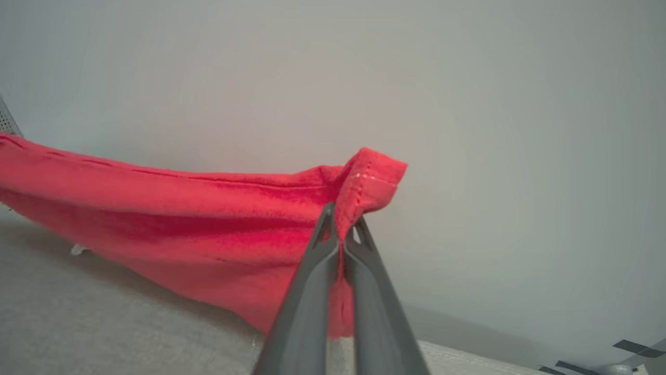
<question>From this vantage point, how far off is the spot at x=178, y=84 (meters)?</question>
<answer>About 0.320 meters.</answer>
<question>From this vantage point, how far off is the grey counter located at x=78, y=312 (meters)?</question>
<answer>About 0.190 meters.</answer>
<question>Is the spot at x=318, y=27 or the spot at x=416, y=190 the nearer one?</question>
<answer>The spot at x=318, y=27.</answer>
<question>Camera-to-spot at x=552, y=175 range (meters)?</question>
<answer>About 0.235 meters.</answer>
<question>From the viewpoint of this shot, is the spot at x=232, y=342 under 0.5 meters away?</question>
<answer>Yes.</answer>
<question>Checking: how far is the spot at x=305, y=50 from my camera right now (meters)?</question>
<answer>About 0.238 meters.</answer>
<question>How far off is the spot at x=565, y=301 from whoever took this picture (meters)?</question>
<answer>About 0.311 meters.</answer>
